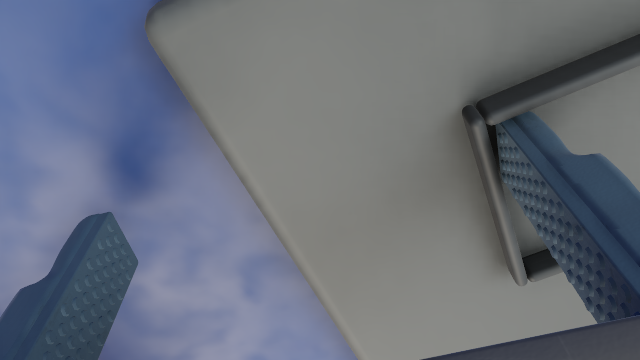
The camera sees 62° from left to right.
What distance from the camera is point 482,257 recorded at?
0.179 metres

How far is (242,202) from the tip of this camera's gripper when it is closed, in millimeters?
29

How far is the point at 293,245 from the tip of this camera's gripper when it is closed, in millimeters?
21

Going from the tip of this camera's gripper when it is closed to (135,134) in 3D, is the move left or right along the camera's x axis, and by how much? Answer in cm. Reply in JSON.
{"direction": "left", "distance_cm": 4.9}

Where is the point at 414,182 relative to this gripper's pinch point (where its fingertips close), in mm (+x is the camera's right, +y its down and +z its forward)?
(32, -3, 3)

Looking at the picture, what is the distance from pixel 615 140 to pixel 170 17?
0.128 m

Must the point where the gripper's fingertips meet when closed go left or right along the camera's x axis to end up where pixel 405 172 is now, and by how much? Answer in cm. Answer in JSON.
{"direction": "right", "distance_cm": 2.9}

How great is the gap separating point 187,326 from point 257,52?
0.122 m

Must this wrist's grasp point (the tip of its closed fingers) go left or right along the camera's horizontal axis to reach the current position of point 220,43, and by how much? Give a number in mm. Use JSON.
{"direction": "left", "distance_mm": 19}

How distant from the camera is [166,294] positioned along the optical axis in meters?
0.194

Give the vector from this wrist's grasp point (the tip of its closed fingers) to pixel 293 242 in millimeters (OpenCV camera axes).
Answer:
(-4, 16, 12)

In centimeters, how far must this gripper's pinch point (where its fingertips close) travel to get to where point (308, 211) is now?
0.8

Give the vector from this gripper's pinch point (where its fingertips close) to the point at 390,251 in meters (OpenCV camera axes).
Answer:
(0.027, 0.019, 0.018)

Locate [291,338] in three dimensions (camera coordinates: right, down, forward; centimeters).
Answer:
(-1.2, 6.4, 21.7)

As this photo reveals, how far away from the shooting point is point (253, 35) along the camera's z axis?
0.415 feet

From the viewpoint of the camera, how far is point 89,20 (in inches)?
5.32

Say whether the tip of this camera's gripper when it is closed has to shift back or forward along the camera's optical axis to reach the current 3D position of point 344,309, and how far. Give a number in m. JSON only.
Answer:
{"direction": "forward", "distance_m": 0.033}

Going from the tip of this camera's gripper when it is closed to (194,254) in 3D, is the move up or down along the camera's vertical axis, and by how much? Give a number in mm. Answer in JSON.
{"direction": "down", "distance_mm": 22}

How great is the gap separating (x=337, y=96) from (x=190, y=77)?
3.7 cm

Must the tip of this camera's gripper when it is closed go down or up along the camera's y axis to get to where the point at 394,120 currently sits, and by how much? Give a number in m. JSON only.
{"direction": "up", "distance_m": 0.020}
